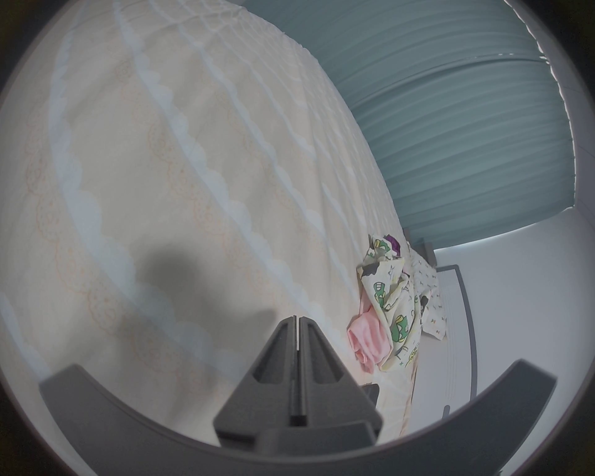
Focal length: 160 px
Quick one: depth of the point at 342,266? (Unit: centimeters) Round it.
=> Roughly 21 cm
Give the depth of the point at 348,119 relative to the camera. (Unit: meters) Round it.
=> Roughly 0.60 m
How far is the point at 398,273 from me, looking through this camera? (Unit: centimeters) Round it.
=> Roughly 26 cm
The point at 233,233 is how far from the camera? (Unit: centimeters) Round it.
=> Roughly 10 cm
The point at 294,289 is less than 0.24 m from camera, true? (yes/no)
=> Yes
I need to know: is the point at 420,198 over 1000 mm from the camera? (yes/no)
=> Yes
